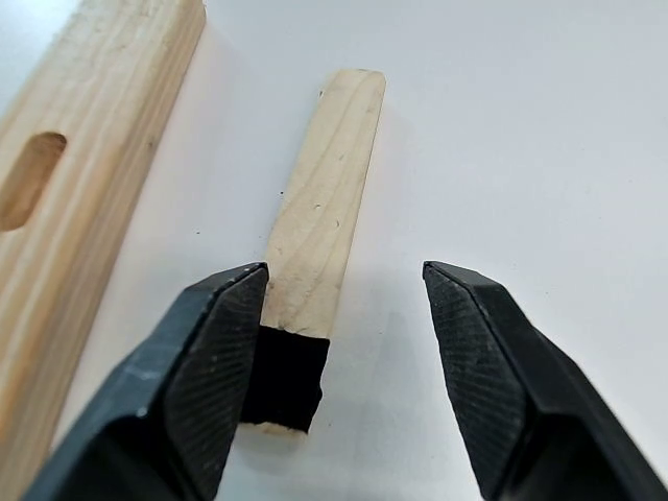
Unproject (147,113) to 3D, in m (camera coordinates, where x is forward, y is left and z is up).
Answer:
(0.123, 0.075, 0.056)

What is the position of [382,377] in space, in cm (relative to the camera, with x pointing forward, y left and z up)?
(10.4, -1.3, -3.9)

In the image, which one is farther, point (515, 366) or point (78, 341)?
point (78, 341)

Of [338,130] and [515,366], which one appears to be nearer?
[515,366]

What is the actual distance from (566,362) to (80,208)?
13.6cm

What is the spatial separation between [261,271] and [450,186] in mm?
89

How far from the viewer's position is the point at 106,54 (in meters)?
0.13

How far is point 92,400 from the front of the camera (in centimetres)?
5.6

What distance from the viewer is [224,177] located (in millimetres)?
128

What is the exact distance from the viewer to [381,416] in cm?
10.0

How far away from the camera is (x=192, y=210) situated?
12.2 centimetres

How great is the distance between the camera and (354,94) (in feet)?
0.44

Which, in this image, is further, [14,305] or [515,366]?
[14,305]

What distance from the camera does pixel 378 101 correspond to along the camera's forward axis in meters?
0.13

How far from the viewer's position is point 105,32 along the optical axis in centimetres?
13.3

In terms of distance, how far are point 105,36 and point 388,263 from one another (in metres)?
0.15

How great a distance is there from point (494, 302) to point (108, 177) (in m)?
0.12

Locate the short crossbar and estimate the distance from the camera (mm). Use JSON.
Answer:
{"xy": [320, 213], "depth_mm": 112}
